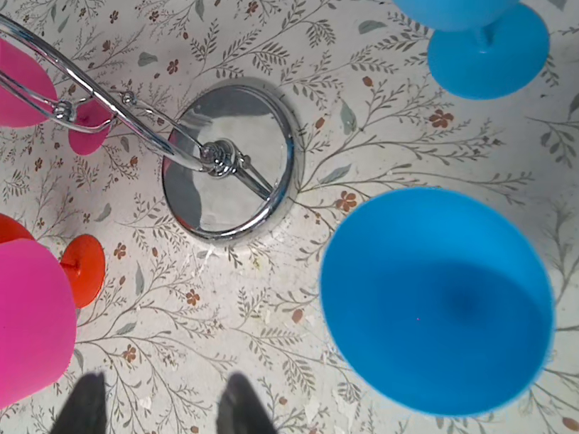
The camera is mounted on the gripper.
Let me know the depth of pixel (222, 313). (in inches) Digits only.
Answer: 17.4
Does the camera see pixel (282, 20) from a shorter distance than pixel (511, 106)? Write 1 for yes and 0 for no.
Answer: 0
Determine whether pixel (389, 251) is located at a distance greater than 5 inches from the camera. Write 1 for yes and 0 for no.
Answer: 1
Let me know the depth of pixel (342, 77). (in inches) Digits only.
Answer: 17.0
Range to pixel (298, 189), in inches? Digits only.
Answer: 17.0
